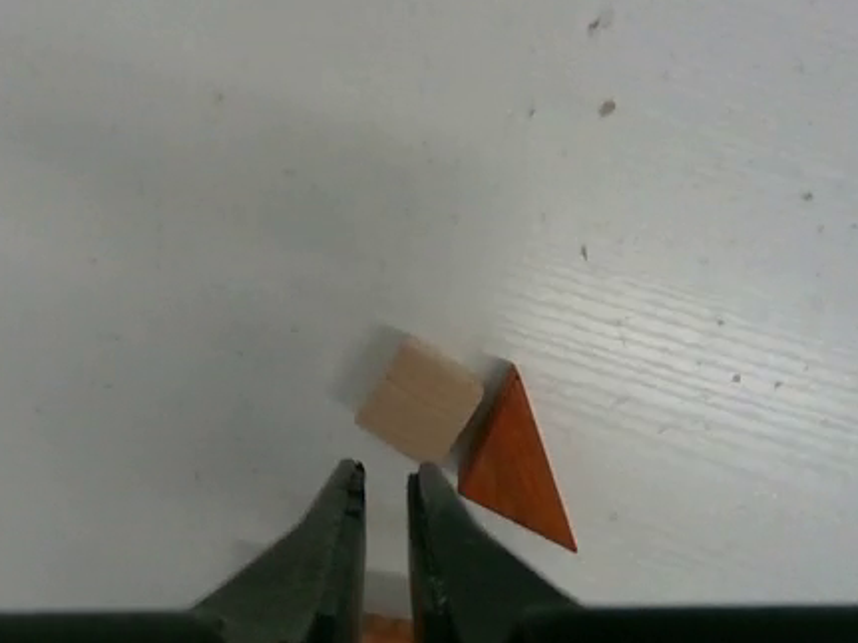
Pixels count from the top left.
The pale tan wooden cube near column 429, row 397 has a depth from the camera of 0.240 m.
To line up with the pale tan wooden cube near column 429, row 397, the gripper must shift right.
